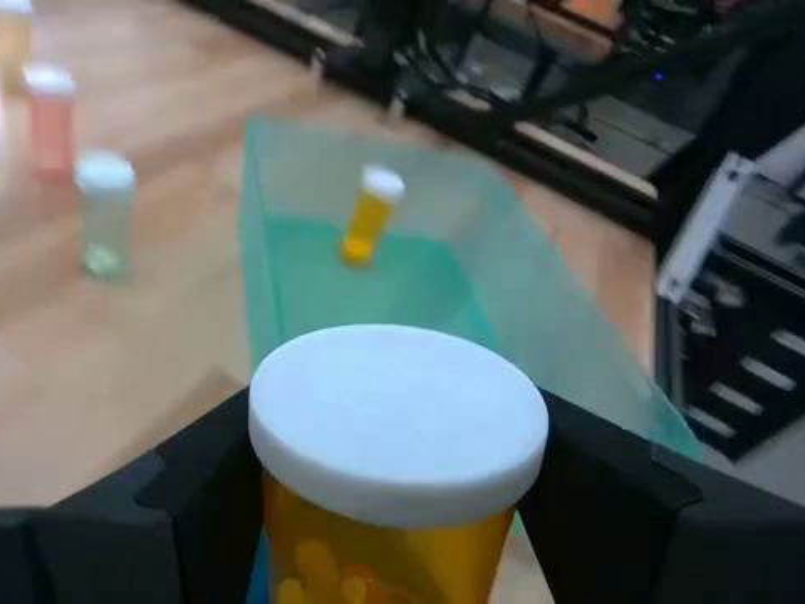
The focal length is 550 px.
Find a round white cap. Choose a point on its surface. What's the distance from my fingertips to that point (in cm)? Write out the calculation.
Where the fingertips would meet: at (382, 402), depth ≈ 11.0 cm
Round white cap: at (399, 416), depth ≈ 7.6 cm
Ahead = object depth - fingertip depth = 7.6 - 11.0 = -3.4 cm
Right of the fingertips ≈ -0.1 cm
Down from the fingertips ≈ -0.4 cm
Straight-line distance = √(ahead² + right² + down²) = √((-3.4)² + (-0.1)² + (-0.4)²) = 3.4 cm
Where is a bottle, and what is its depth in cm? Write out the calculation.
Location: (49, 83)
Opposite edges: (49, 64), (49, 177)
Apparent span = 177 - 64 = 113 px
Physical span ≈ 6.7 cm
Depth = focal length · physical span / apparent span = 550 · 6.7 / 113 = 32.6 cm
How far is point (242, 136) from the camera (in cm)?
46.7
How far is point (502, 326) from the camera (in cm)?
37.1
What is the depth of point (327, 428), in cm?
7.3
